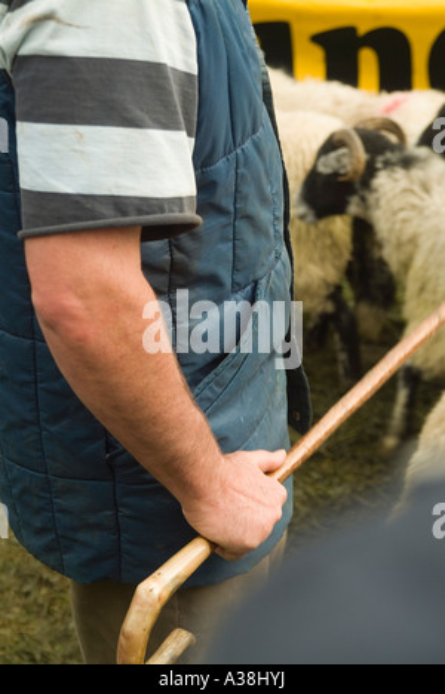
In this image, the depth of the sheep at 334,245 is roughly 8.5 ft.
